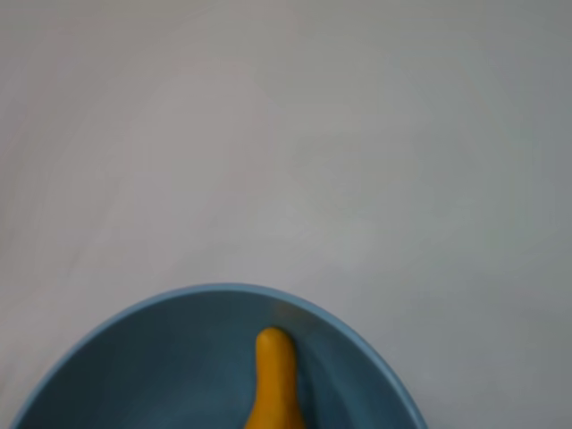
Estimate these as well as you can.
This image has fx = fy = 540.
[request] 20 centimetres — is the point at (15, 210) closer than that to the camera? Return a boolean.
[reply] False
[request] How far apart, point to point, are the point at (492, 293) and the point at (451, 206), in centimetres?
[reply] 5 centimetres.
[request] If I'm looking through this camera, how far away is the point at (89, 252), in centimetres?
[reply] 37 centimetres.
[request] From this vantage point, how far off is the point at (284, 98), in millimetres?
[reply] 391 millimetres.
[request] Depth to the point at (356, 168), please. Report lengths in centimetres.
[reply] 33 centimetres.
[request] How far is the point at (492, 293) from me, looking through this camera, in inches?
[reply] 10 inches.
